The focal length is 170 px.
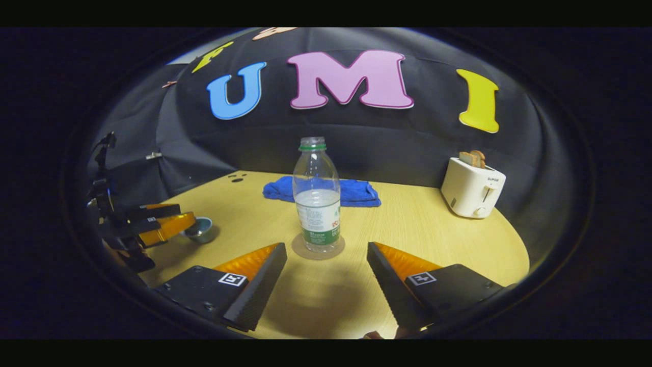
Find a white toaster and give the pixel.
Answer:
[472, 187]

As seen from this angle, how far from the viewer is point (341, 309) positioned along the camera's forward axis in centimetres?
17.4

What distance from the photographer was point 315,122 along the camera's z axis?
0.52 meters

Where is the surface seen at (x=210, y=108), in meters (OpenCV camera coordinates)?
(-0.515, -0.472, 0.529)

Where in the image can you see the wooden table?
(433, 229)

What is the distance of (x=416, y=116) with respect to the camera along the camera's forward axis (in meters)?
0.42

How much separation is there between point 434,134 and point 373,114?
0.22 metres

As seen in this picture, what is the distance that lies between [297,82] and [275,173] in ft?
1.42

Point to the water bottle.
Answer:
(317, 196)

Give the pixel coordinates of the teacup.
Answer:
(201, 229)

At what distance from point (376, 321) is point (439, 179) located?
597 millimetres

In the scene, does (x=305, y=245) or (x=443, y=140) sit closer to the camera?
(x=305, y=245)

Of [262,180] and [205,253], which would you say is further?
[262,180]

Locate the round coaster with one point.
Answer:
(319,256)

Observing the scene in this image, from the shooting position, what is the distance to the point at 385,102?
1.348 feet

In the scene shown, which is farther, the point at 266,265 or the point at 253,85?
the point at 253,85

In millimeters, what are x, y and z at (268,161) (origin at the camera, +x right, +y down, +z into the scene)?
(-225, -181, 667)

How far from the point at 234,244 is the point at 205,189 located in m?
0.46

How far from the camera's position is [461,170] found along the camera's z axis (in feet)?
1.14

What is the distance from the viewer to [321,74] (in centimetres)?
38.5

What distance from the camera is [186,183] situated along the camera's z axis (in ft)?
2.38

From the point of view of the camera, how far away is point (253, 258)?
0.361 feet
